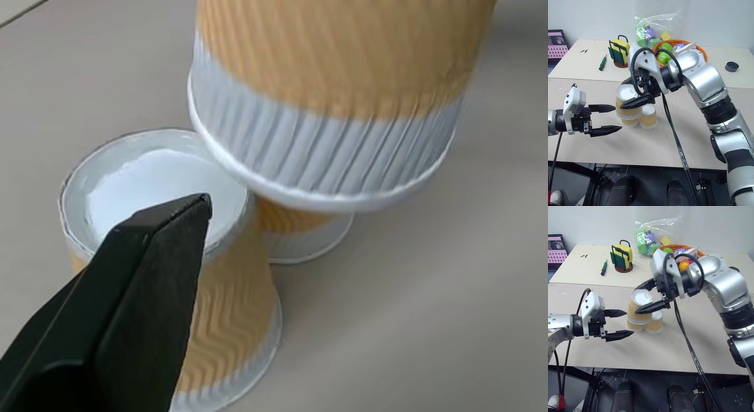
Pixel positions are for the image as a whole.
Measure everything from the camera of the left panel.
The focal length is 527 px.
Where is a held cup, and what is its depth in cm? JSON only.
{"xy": [353, 17], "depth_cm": 9.9}
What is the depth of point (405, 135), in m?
0.12
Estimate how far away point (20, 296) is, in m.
0.20
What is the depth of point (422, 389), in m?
0.19
